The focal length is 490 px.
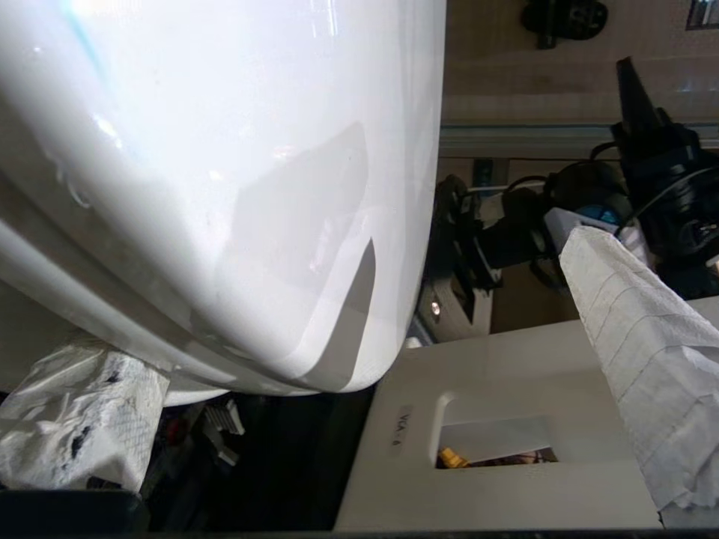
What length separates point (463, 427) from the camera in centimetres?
35.1

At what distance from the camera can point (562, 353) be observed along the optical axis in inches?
12.43

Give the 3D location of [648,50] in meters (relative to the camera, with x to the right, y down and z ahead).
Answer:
(0.778, -0.590, 1.348)

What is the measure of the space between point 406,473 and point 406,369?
9.2 cm

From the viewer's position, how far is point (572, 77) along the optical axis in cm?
142.1

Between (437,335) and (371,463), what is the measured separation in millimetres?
169

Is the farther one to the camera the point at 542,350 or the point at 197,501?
the point at 197,501

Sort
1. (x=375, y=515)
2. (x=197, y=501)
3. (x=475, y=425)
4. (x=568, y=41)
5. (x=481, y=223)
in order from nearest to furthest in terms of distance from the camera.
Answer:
(x=375, y=515)
(x=475, y=425)
(x=197, y=501)
(x=481, y=223)
(x=568, y=41)

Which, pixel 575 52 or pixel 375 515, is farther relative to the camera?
pixel 575 52

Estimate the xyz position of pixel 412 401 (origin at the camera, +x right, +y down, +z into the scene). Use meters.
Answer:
(0.037, 0.094, 0.347)

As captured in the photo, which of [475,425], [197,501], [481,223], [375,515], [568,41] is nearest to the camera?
[375,515]

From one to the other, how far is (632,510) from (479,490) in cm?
7.4

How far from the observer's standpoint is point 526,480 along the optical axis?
0.853 feet

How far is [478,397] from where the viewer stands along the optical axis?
33.4 cm

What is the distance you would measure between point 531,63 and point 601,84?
20.2 cm

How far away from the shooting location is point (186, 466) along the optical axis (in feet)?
1.51

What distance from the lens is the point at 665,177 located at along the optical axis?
48.6 centimetres

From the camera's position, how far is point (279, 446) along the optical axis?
1.306 feet

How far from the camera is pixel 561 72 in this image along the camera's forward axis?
1424 millimetres

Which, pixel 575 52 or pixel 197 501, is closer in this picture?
pixel 197 501

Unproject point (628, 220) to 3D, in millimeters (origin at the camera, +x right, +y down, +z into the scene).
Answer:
(269, -49, 498)

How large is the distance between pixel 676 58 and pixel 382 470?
1.49 metres

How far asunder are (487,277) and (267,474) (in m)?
0.34
